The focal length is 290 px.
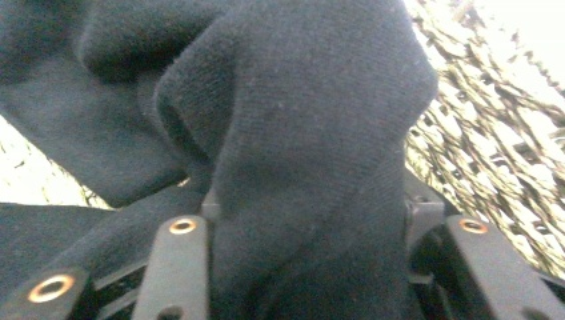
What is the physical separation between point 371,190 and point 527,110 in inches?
2.27

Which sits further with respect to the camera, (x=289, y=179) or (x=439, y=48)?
(x=439, y=48)

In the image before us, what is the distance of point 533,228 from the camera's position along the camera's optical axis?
3.88 inches

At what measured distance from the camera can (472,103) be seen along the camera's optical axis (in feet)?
0.307

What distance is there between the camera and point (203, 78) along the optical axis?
0.207 ft

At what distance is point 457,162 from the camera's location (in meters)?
0.112

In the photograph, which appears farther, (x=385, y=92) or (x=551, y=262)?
(x=551, y=262)

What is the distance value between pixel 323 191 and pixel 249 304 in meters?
0.031

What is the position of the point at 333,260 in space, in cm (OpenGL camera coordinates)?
(1.1, -2.2, -6.4)

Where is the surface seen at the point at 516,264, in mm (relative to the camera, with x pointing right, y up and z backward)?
(49, -22, -60)

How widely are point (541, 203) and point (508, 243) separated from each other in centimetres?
4.0

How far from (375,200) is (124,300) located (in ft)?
0.193

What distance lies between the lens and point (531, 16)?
7.4cm

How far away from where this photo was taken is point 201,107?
6.6cm

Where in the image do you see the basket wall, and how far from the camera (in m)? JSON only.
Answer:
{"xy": [492, 134], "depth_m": 0.093}

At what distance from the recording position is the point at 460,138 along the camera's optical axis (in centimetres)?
10.5

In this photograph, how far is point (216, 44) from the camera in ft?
0.196

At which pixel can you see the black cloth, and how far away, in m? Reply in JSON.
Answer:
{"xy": [307, 100], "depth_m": 0.058}
